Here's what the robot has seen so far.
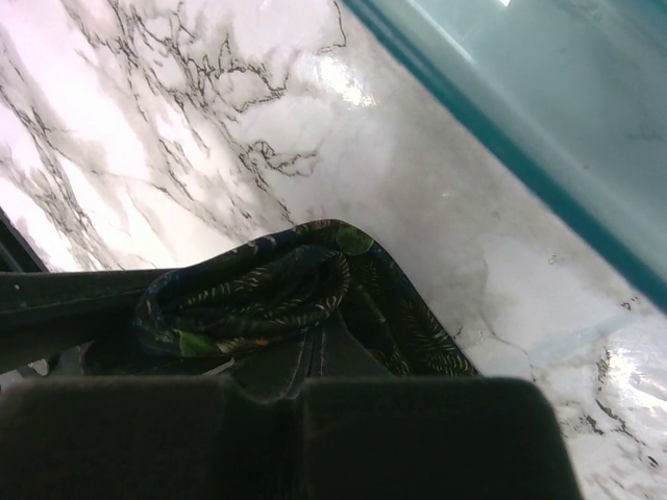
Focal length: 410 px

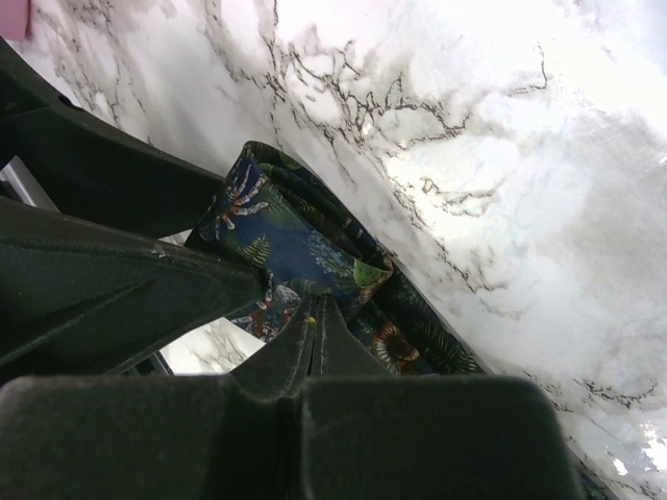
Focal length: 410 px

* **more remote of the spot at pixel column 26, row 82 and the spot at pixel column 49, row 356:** the spot at pixel column 26, row 82
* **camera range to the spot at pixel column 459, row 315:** 152mm
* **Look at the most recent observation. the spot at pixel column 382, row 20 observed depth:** 144mm
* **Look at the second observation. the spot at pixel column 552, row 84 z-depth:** 121mm
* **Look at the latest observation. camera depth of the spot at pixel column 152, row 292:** 127mm
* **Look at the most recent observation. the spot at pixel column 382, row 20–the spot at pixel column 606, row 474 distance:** 174mm
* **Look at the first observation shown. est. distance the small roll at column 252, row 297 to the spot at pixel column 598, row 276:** 92mm
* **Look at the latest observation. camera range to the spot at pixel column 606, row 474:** 136mm
